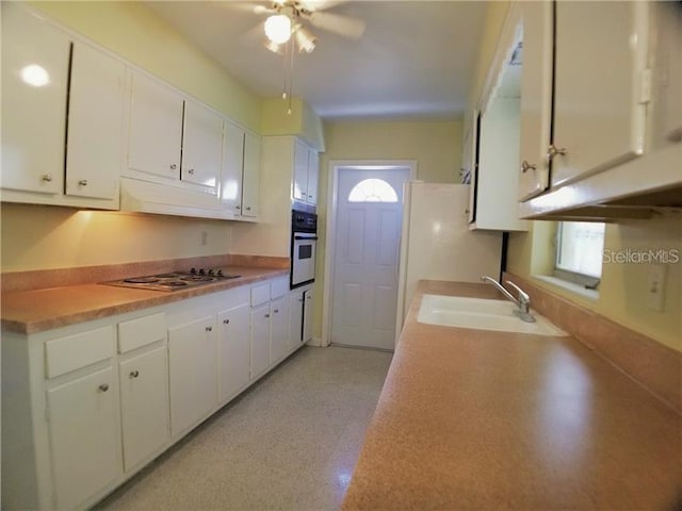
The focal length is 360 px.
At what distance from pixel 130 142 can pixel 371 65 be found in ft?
5.67

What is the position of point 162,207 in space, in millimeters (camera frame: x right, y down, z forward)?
(-1061, -288, 2141)

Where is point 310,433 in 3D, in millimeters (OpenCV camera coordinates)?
(-193, 1135, 2289)

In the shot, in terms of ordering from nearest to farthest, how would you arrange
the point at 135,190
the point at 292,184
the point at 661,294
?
the point at 661,294 → the point at 135,190 → the point at 292,184

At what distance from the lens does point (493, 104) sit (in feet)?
6.48

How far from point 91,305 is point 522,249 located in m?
2.26

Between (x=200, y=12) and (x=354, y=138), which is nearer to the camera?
(x=200, y=12)

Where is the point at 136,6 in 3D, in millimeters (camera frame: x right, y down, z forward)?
(-1156, -1409, 2039)

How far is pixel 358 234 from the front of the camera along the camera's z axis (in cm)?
412

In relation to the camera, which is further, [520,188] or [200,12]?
[200,12]

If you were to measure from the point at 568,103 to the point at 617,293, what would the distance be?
0.62 m

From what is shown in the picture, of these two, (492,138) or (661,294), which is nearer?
(661,294)

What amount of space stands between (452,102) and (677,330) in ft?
9.83

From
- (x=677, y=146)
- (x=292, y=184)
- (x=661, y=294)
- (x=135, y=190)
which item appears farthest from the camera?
(x=292, y=184)

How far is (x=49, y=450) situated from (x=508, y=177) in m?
2.46

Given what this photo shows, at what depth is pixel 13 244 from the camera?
1.72m

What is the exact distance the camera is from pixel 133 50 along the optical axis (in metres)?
2.04

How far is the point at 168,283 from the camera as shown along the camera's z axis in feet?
7.17

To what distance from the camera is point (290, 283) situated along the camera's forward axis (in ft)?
11.4

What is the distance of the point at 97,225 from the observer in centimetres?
217

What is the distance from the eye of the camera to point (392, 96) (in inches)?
127

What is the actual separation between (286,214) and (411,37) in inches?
72.1

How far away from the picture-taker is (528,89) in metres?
0.96
